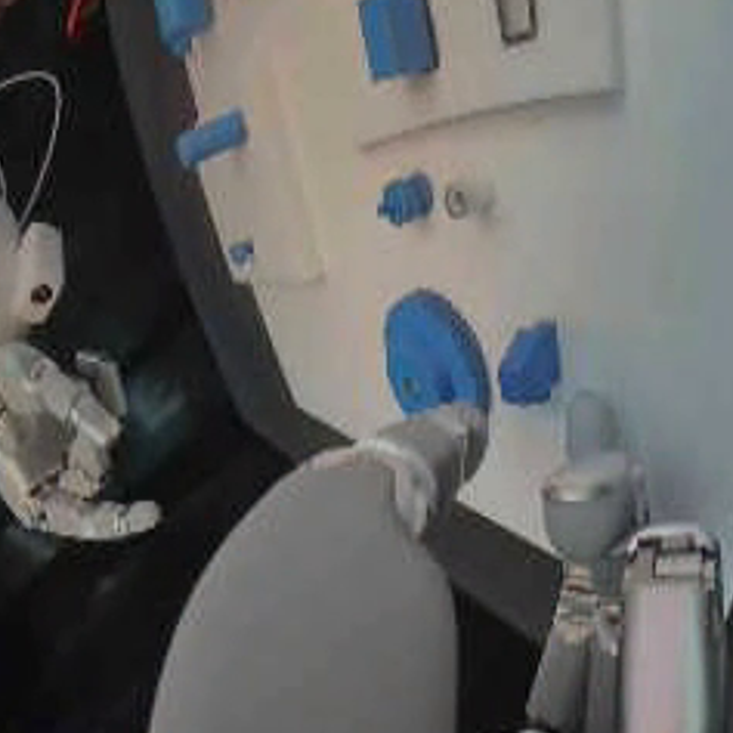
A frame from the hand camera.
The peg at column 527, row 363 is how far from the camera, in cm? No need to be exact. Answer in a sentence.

The peg at column 527, row 363 has a depth from the camera of 13 cm.

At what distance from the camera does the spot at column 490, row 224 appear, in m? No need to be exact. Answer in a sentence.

From the viewpoint of this photo, the spot at column 490, row 224 is 0.15 m away.

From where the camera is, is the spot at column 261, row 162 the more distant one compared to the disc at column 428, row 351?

Yes.

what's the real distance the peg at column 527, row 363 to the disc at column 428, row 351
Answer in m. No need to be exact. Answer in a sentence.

From the peg at column 527, row 363 to the disc at column 428, row 351 it is 0.06 m.

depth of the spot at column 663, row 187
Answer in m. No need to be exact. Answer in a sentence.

The distance between the lens and the spot at column 663, row 187 is 0.09 m.

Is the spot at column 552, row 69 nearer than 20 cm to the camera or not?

Yes.

